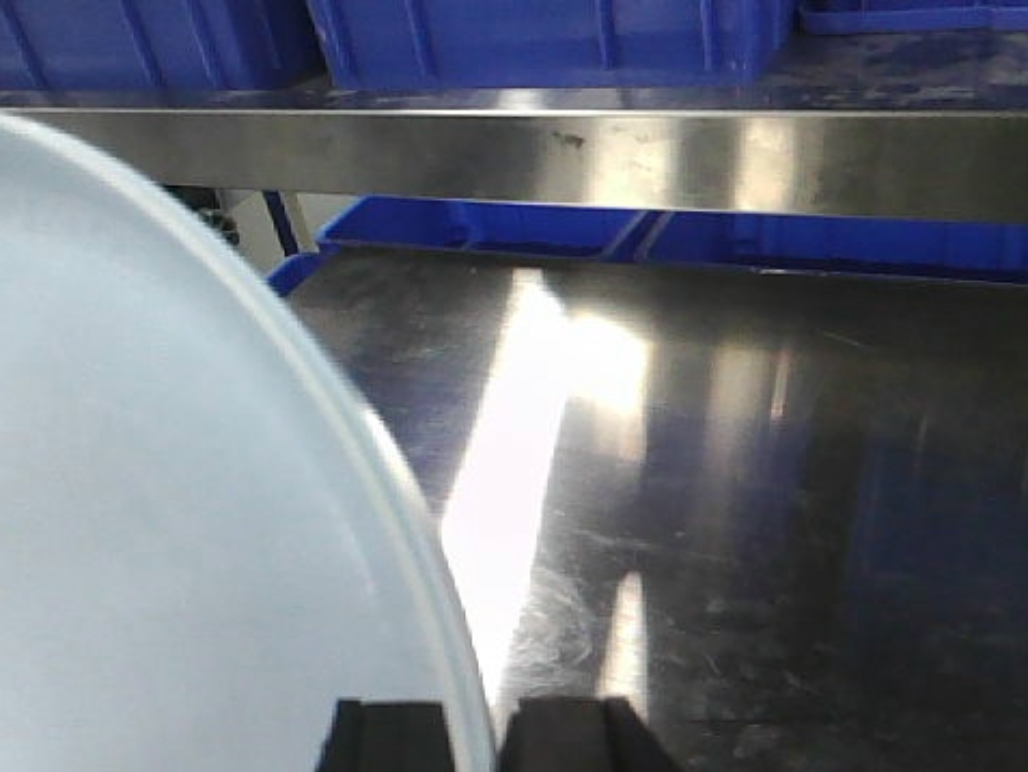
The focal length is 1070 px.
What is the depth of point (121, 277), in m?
0.150
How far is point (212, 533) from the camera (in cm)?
15.6
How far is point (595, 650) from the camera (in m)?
0.445
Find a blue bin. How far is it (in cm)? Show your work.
Location: (384, 44)
Edge pixels: (324, 45), (781, 45)
Span in the image = 781 - 324 = 457 px
True span ~ 34.0 cm
Depth = focal length * true span / span in the image = 1070 * 34.0 / 457 = 79.6 cm
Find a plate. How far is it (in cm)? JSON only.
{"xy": [106, 529], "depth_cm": 16.5}
